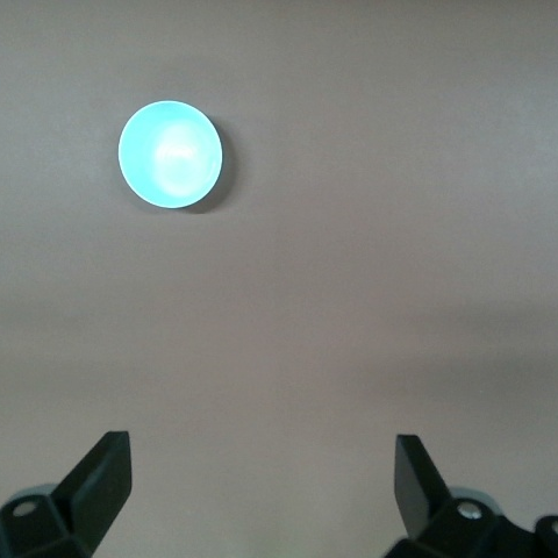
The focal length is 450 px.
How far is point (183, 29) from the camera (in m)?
0.533
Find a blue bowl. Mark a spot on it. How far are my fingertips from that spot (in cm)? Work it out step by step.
Where the fingertips would meet: pixel (267, 444), depth ≈ 16.4 cm
Blue bowl: pixel (169, 144), depth ≈ 54.8 cm
Forward = object depth - fingertip depth = 54.8 - 16.4 = 38.4 cm
Right of the fingertips ≈ -14.5 cm
Down from the fingertips ≈ -22.6 cm
Total distance = √(forward² + right² + down²) = √(38.4² + (-14.5)² + (-22.6)²) = 46.9 cm
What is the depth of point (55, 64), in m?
0.543
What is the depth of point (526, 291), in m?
0.571
